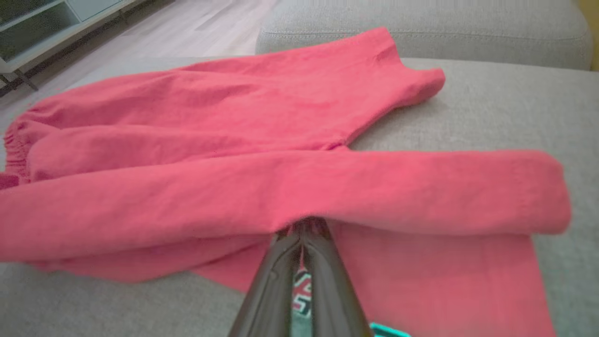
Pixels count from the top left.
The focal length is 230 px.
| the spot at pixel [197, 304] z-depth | 11 cm |
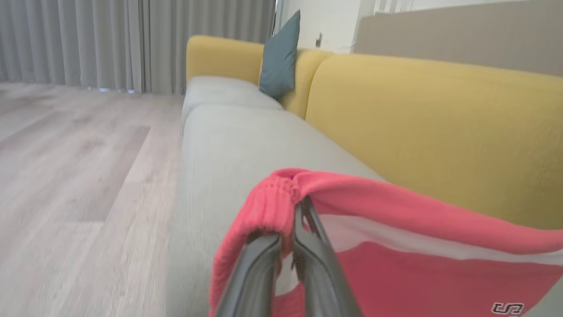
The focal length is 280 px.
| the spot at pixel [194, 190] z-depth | 59 cm |
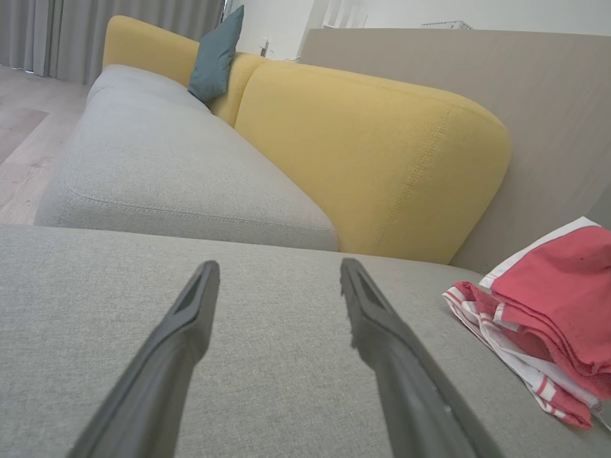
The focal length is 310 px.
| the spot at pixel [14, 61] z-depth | 247 cm |
